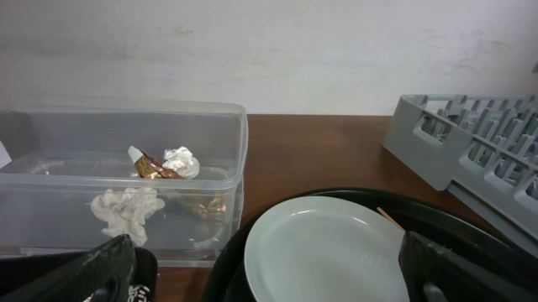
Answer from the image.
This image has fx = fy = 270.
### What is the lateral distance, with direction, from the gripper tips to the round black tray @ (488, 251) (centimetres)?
25.9 cm right

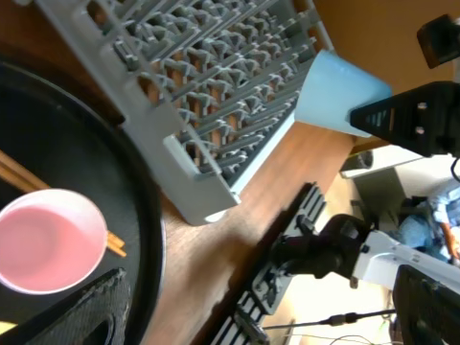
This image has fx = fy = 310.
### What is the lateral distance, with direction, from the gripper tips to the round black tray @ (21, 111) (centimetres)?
24.0 cm left

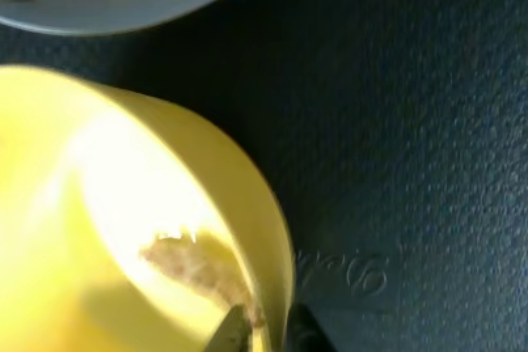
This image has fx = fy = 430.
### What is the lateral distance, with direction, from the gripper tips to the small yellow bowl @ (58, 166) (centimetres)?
6.9 cm left

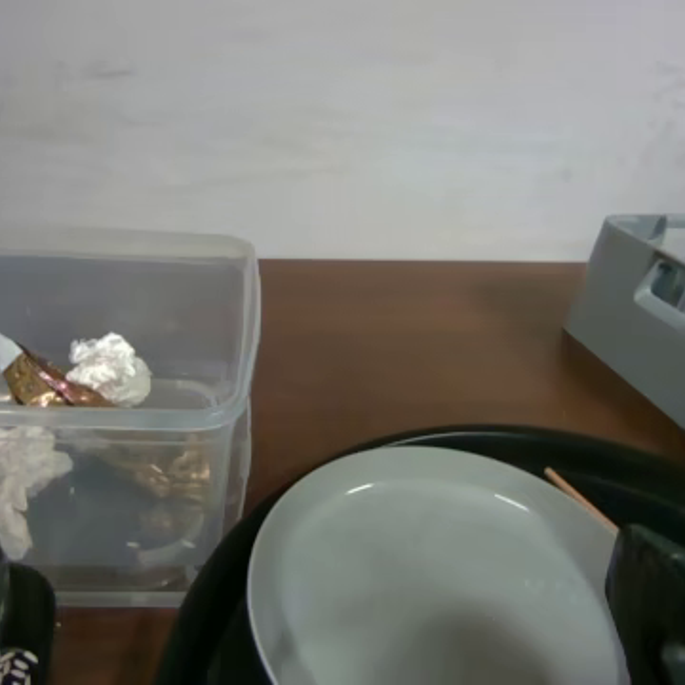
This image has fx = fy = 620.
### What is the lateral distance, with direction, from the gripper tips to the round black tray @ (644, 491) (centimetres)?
19.6 cm right

